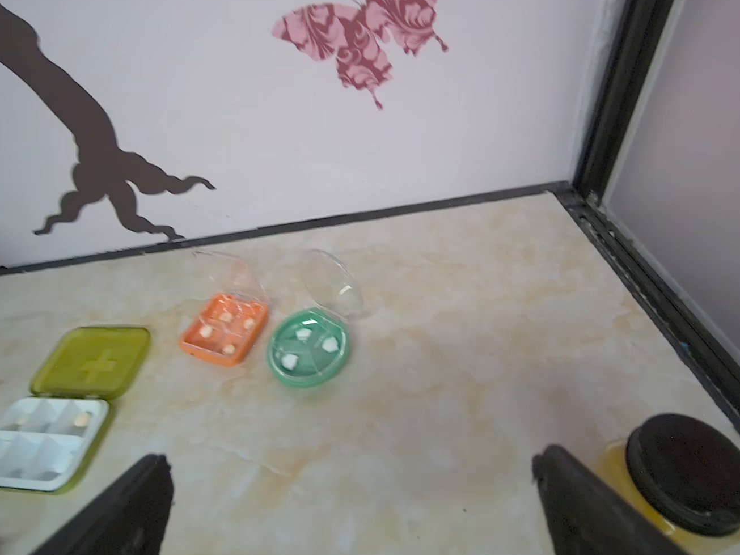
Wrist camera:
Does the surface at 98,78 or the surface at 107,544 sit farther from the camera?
the surface at 98,78
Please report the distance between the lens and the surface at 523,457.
11.3 in
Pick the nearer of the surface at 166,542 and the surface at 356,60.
the surface at 166,542
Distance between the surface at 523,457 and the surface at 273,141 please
15.8 in
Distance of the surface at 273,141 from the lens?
18.2 in
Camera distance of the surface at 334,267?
17.8 in
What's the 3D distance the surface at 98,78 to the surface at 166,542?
16.9 in
